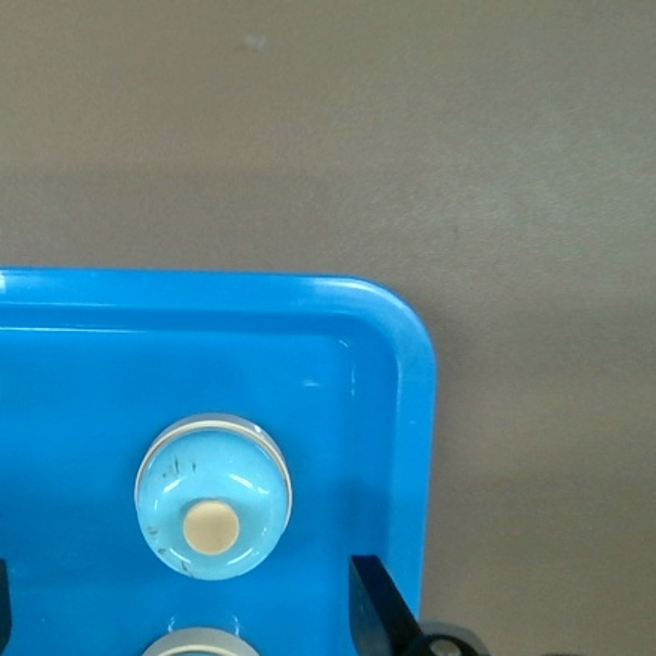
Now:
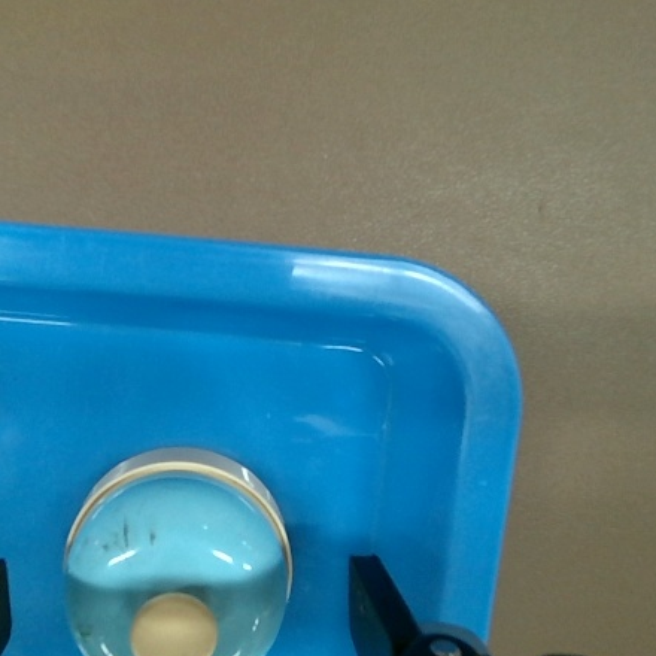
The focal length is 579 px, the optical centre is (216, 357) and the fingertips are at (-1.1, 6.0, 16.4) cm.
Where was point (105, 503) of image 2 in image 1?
[162, 449]
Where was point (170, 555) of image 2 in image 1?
[206, 479]
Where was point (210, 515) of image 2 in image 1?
[233, 454]
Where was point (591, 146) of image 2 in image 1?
[488, 185]
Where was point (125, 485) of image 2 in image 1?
[175, 436]
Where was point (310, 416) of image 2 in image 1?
[298, 385]
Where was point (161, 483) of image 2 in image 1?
[199, 434]
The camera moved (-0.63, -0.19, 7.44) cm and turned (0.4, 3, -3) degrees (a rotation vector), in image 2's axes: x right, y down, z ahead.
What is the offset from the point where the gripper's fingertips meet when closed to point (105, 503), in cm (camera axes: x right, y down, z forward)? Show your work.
Same point in image 1: (162, 449)
Lens distortion: small
With the camera's turn undone = (162, 449) rotated by (-0.4, -3, 3) degrees = (126, 450)
Parallax in y = 450 - 503 = -53 px
Pixels from centre = 450 - 357 = 93 px
Depth = (focal length * move down - pixels from centre * move ahead) / parallax = (579 * (-0.19) - 93 * 7.44) / (-53) = (-110.01 - 691.92) / (-53) = -801.93 / (-53) = 15.1 cm
Right of the camera = (x - centre x) * depth / focal length = (105 - 216) * 15.1 / 579 = -2.9 cm
Down from the camera = (y - centre y) * depth / focal length = (503 - 357) * 15.1 / 579 = 3.8 cm
Offset = (right, down, depth) - fingertips = (-2.9, 3.8, 15.1) - (-1.1, 6.0, 16.4) = (-1.8, -2.2, -1.3) cm
Between the fingers? no
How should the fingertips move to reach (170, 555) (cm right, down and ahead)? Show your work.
Same point in image 1: (206, 479)
Lens distortion: small
With the camera's turn undone = (206, 479) rotated by (-0.4, -3, 3) degrees = (169, 482)
Parallax in y = 482 - 555 = -73 px
Pixels from centre = 482 - 357 = 125 px
Depth = (focal length * move down - pixels from centre * move ahead) / parallax = (579 * (-0.19) - 125 * 7.44) / (-73) = (-110.01 - 930) / (-73) = -1040.01 / (-73) = 14.2 cm
Right of the camera = (x - centre x) * depth / focal length = (170 - 216) * 14.2 / 579 = -1.1 cm
Down from the camera = (y - centre y) * depth / focal length = (555 - 357) * 14.2 / 579 = 4.9 cm
Offset = (right, down, depth) - fingertips = (-1.1, 4.9, 14.2) - (-1.1, 6.0, 16.4) = (0.0, -1.1, -2.2) cm
Between the fingers? maybe
